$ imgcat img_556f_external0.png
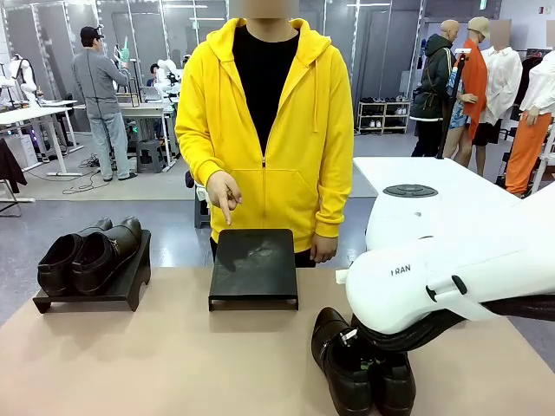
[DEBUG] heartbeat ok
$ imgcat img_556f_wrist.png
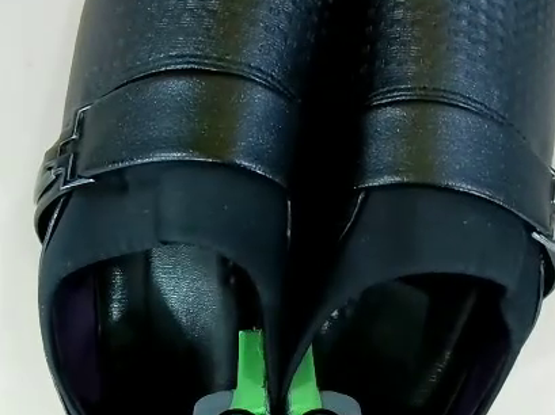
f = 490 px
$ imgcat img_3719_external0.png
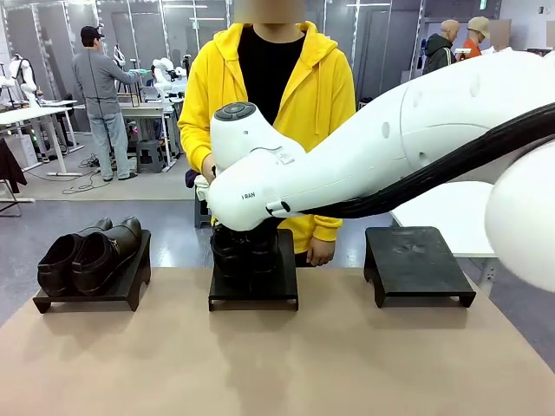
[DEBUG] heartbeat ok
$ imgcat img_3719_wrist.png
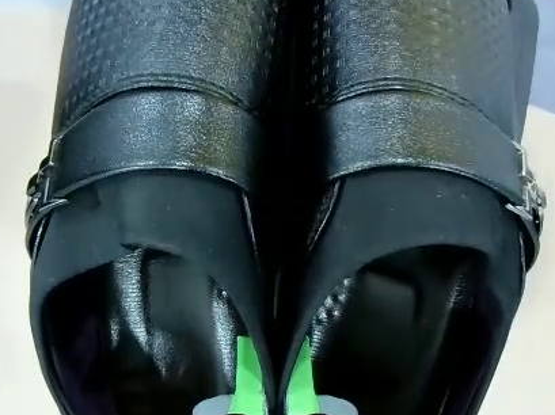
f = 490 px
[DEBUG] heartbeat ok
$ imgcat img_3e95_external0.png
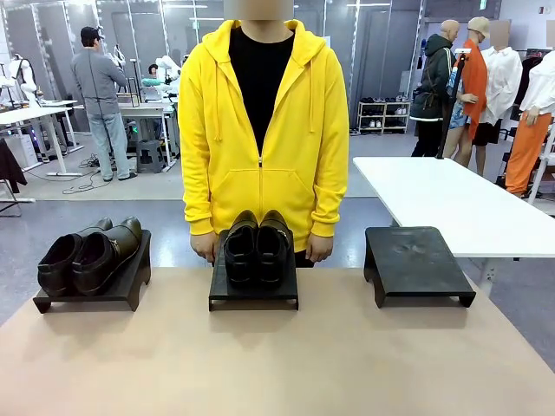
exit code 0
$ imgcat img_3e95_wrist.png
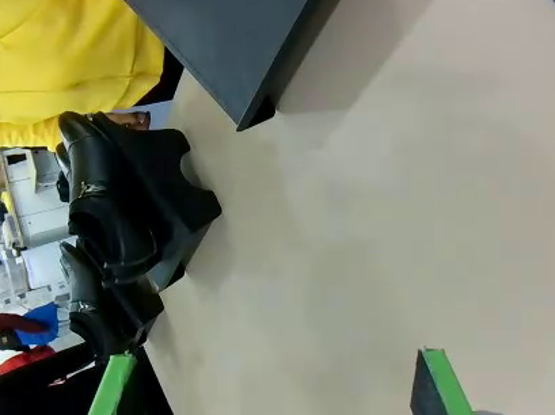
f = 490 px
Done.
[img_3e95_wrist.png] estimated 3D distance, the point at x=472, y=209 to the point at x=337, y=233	7 in
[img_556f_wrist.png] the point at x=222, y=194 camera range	4 in
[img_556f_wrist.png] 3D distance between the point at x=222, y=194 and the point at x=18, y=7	6 in
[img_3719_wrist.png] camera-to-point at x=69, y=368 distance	5 in
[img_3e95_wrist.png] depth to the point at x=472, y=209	14 in
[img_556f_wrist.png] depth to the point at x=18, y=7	7 in
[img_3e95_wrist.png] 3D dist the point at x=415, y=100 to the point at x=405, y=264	6 in
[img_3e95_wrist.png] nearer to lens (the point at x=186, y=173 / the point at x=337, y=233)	The point at x=337, y=233
